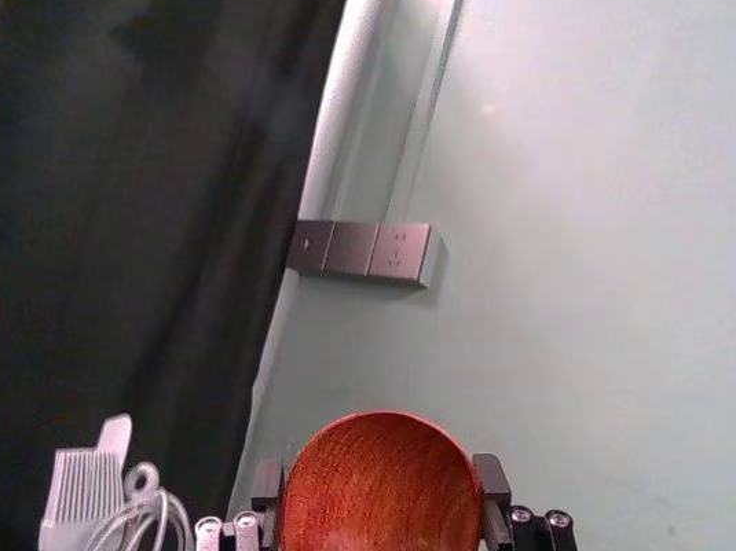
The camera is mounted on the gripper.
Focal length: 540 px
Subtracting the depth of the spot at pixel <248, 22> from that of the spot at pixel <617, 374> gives -0.24 m.
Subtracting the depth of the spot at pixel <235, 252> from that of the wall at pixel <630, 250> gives -0.21 m.
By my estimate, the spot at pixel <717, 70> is 0.67 m from the camera.
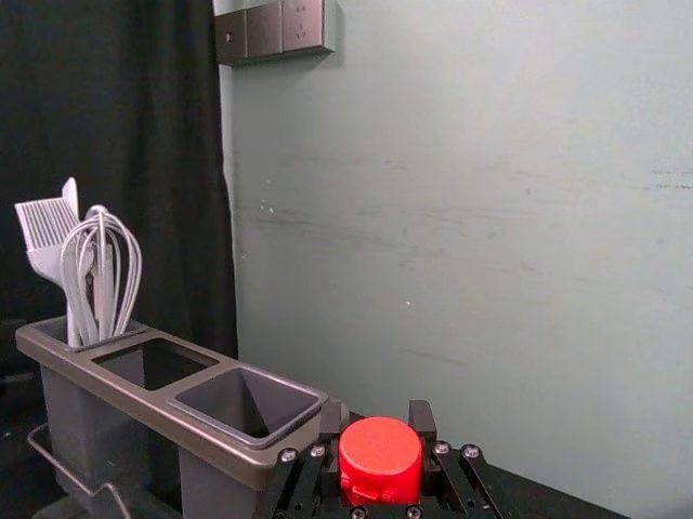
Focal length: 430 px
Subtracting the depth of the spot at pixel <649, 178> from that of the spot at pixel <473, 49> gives 0.08 m.
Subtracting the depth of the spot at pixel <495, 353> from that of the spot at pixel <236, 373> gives -0.44 m.
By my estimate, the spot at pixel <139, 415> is 0.20 m from the camera.
